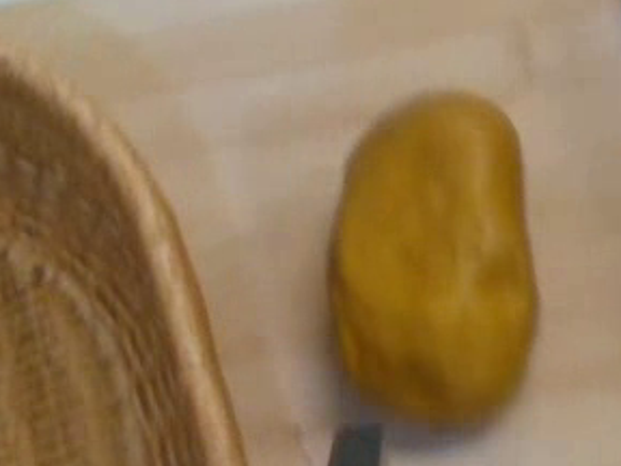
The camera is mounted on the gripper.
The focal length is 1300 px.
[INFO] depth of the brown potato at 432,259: 13.9 inches
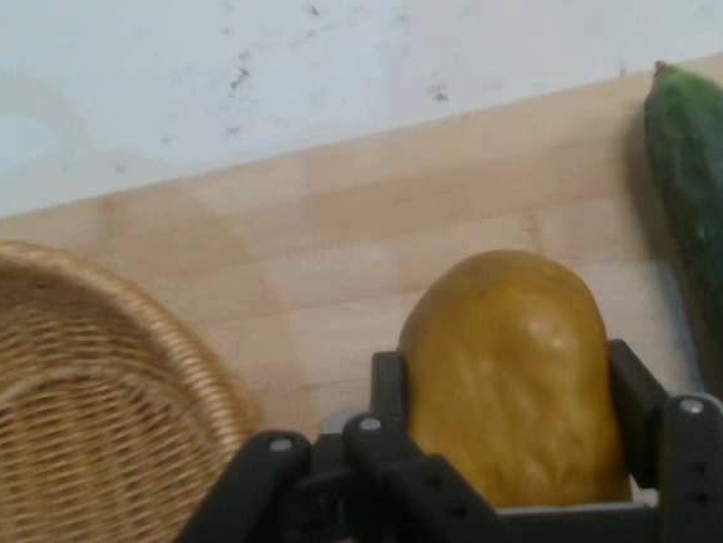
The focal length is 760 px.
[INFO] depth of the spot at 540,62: 12.5 inches
